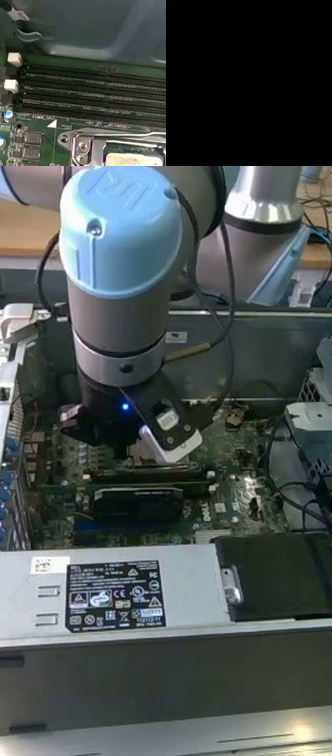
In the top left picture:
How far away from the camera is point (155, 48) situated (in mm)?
206

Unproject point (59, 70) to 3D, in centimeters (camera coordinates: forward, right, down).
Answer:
(21.1, -1.8, -0.9)

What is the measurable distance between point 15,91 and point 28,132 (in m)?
0.029

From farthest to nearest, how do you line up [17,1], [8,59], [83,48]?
1. [83,48]
2. [8,59]
3. [17,1]

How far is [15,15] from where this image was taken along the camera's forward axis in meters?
0.175

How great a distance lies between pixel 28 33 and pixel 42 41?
0.056 feet

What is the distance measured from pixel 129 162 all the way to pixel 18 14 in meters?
0.119

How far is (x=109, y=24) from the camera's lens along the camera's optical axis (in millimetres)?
186

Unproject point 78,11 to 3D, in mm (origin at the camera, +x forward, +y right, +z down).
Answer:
(175, -3, -42)

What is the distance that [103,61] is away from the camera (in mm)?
222

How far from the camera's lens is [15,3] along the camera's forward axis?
168 mm

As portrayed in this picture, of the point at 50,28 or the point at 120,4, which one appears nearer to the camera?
the point at 120,4

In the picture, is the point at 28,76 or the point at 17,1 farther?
the point at 28,76

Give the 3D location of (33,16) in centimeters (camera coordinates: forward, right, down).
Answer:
(18.1, -3.1, -4.2)

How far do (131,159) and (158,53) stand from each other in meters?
0.078

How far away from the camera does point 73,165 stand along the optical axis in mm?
185

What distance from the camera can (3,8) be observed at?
6.53 inches

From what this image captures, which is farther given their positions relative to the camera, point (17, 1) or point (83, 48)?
point (83, 48)

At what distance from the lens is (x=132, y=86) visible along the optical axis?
0.216 metres

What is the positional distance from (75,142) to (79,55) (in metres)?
0.067

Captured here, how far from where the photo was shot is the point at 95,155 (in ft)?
0.615

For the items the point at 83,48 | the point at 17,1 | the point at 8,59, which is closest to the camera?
the point at 17,1
